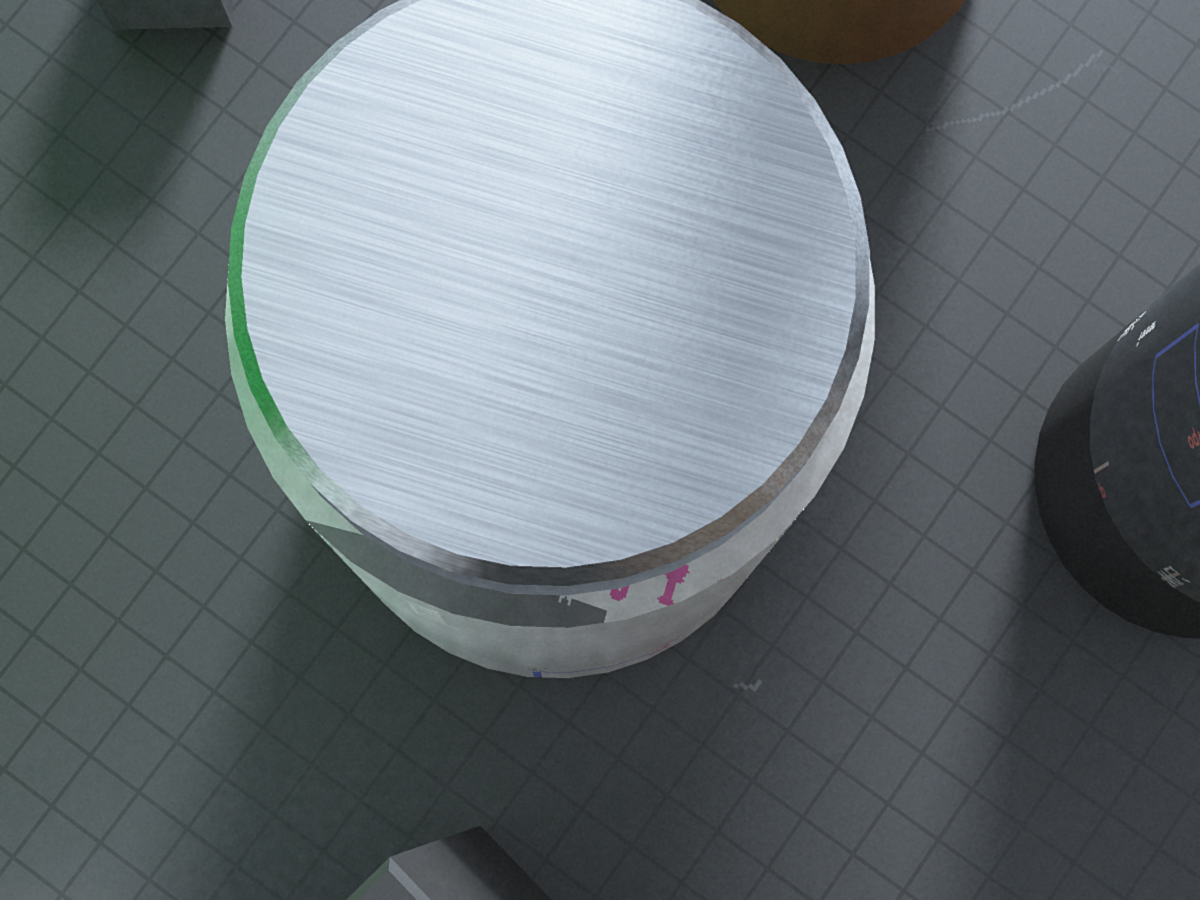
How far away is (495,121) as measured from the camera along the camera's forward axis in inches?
9.41

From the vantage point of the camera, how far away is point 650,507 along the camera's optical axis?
0.231m

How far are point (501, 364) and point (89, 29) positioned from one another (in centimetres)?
18.5

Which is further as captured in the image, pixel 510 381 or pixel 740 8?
pixel 740 8

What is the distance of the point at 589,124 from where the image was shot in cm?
23.9

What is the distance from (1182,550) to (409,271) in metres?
0.139

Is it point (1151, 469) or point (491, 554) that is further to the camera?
point (1151, 469)

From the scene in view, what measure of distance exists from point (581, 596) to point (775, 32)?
16.6cm

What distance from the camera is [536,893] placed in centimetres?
32.7

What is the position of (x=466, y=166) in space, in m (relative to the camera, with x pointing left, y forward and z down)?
(0.016, 0.238, -0.034)

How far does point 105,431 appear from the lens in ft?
1.205

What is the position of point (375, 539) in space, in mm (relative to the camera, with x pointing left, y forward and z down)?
(27, 238, 11)

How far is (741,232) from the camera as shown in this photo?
0.237 metres

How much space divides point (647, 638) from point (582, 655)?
1.1 cm

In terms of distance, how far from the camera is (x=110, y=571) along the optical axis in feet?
1.190

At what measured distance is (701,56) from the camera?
24.1 centimetres

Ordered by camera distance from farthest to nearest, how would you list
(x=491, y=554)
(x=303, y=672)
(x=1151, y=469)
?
1. (x=303, y=672)
2. (x=1151, y=469)
3. (x=491, y=554)
